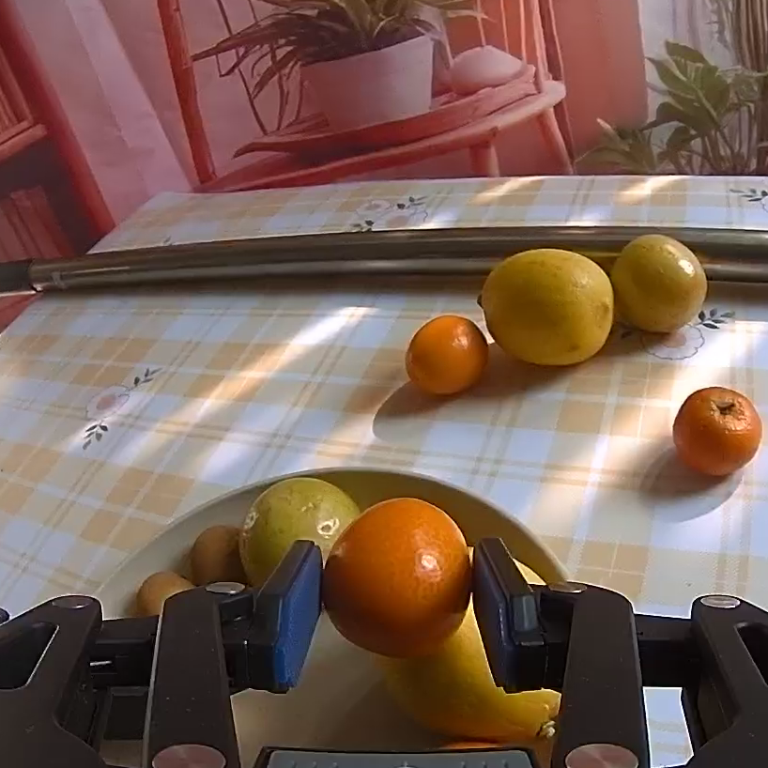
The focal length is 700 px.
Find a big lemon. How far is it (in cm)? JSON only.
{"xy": [546, 301], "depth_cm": 30.3}
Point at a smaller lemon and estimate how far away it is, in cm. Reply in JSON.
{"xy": [655, 276], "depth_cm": 30.8}
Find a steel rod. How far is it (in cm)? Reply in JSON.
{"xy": [739, 254], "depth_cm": 32.9}
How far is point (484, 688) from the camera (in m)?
0.17
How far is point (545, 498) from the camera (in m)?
0.28
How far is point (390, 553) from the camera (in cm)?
13.2
